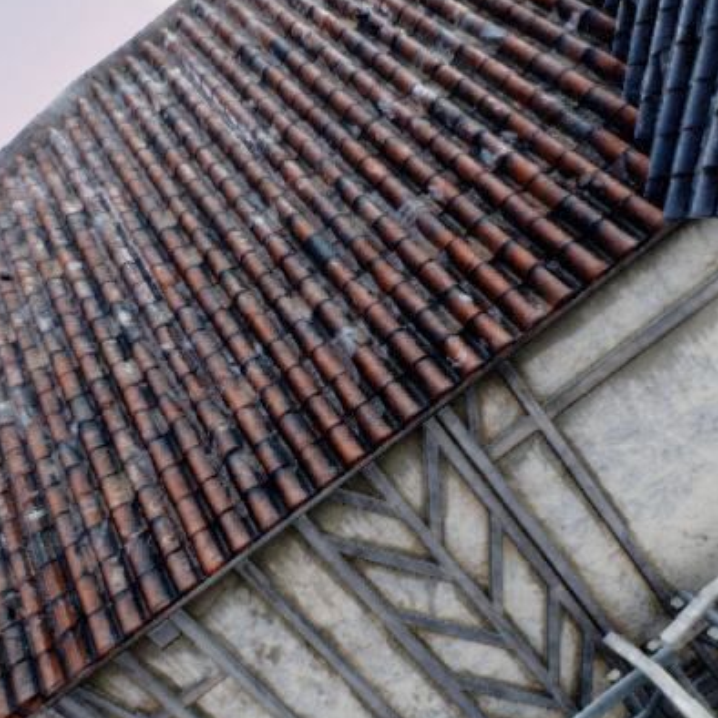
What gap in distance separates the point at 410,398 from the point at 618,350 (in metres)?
1.16

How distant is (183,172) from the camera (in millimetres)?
4182

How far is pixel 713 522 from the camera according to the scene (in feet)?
11.8

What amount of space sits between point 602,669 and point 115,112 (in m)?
5.43

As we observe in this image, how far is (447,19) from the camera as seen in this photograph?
4.03m

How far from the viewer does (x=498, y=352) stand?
2.98 metres

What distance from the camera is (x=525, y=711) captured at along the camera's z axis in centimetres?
370

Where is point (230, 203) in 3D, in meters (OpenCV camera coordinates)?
(-0.89, -1.06, 3.97)

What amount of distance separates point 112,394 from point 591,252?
9.58 ft

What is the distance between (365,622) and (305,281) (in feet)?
6.68

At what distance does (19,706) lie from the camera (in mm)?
2948

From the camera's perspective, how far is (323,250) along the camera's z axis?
3.51m

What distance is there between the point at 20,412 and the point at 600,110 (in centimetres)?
401

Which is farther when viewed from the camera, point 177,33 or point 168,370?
point 177,33

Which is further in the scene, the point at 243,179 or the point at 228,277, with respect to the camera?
the point at 243,179

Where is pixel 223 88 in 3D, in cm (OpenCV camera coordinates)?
(-106, -205, 448)

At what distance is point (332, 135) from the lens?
3877mm

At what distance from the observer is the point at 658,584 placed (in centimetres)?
360

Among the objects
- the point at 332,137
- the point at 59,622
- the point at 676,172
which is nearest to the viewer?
the point at 676,172

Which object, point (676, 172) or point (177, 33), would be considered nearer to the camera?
point (676, 172)

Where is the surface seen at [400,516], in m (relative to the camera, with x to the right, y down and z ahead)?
(0.21, 0.88, 3.22)

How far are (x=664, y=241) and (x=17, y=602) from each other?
163 inches

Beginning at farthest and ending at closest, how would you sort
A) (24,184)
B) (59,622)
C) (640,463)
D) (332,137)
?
(24,184) > (332,137) > (640,463) > (59,622)
